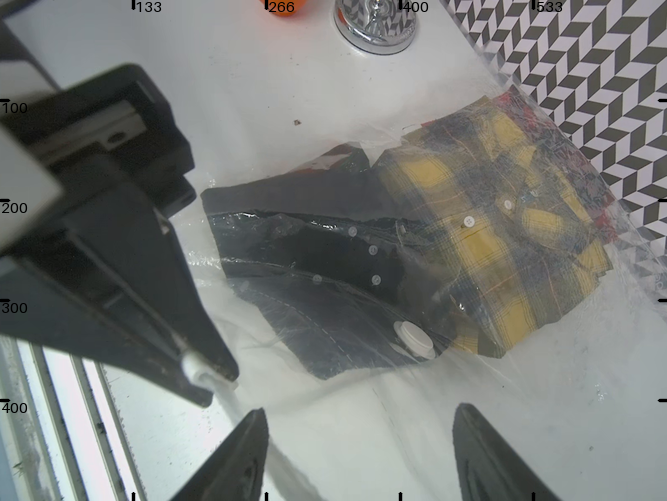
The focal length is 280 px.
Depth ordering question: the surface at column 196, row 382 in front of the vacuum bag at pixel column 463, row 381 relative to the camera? yes
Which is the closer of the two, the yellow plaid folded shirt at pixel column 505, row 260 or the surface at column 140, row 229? the surface at column 140, row 229
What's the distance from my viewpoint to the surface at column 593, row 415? 39 centimetres
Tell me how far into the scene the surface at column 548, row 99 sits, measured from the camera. 48 centimetres
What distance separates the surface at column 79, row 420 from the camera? 27 centimetres
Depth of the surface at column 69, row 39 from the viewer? 39 centimetres
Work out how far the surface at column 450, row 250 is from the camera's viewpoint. 33 centimetres
